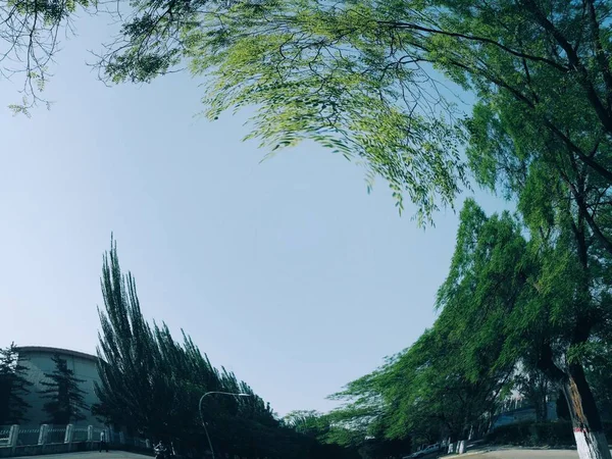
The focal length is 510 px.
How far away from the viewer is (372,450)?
5012cm

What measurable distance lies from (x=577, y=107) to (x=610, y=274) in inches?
210

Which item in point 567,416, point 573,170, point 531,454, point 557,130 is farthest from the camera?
point 567,416

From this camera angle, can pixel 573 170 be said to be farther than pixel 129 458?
No

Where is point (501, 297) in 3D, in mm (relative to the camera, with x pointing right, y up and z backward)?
(6512, -2261, -17062)

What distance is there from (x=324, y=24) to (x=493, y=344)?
11.6m

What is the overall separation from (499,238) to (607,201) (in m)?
6.26

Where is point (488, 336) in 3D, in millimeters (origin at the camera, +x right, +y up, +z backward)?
(5573, -3262, -15664)

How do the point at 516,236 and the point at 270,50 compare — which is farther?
the point at 516,236

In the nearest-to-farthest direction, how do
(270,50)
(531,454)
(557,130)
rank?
1. (270,50)
2. (557,130)
3. (531,454)

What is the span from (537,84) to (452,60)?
1858 mm

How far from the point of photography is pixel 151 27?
674 centimetres

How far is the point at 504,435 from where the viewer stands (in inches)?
1313

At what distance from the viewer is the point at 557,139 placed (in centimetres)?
1034

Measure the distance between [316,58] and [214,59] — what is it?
1.64m

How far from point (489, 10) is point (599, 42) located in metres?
1.86

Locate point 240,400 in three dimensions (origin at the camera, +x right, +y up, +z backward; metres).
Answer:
(-6.23, -16.17, -48.44)

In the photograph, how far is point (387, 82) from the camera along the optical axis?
8.54m

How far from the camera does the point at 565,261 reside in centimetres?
1177

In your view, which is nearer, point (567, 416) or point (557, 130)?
point (557, 130)

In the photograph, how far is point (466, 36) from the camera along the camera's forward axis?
27.9ft

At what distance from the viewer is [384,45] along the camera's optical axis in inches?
334

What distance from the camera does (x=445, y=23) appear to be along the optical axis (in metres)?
9.20
